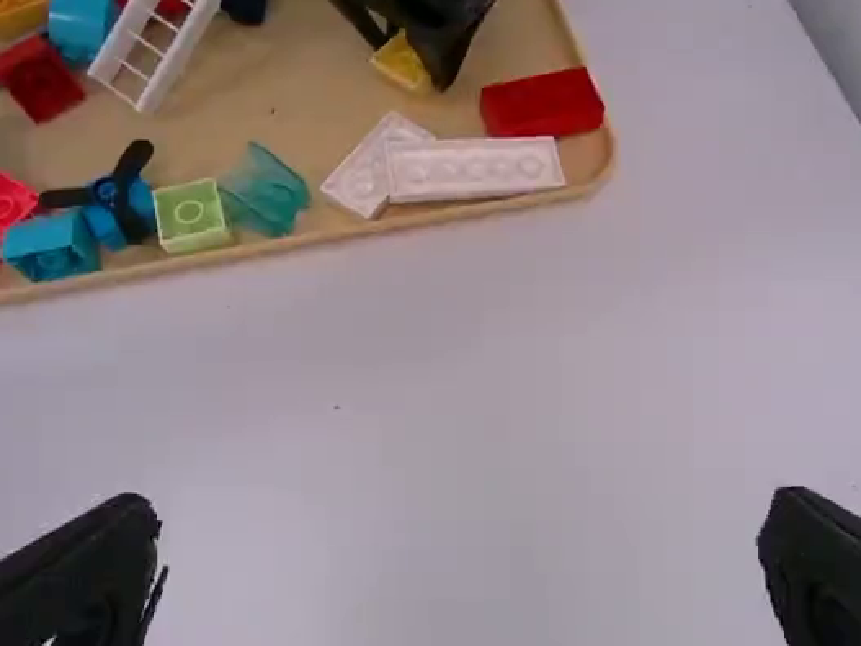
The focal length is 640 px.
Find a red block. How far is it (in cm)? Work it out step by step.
Position in the image: (543, 100)
Endpoints: (483, 119), (600, 96)
Span in pixels = sqrt((600 - 483)^2 + (119 - 96)^2) = 119 px
Actual span: about 6.8 cm
Depth = focal length * actual span / span in pixels = 640 * 6.8 / 119 = 36.6 cm
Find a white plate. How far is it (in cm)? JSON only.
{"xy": [472, 170], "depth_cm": 34.5}
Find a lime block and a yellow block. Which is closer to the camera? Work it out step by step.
Lime block: at (193, 216), depth: about 32.0 cm
Yellow block: at (402, 61), depth: about 37.0 cm
Depths: 32.0 < 37.0
Closer to the camera: lime block
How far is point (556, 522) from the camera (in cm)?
29.4
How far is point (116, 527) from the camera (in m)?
0.085
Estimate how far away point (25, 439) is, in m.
0.295
